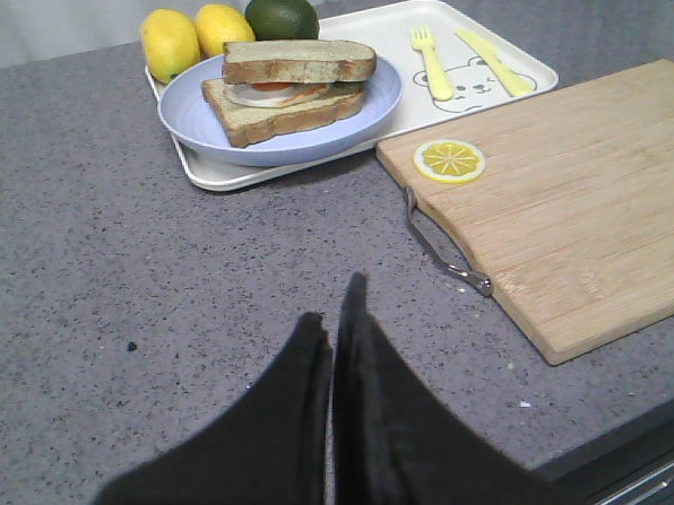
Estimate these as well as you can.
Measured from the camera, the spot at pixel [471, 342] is 348 mm away.
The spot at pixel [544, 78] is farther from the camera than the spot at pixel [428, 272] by 168 mm.
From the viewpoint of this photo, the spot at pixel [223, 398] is 330 mm away.
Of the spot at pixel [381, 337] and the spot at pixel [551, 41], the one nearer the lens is the spot at pixel [381, 337].
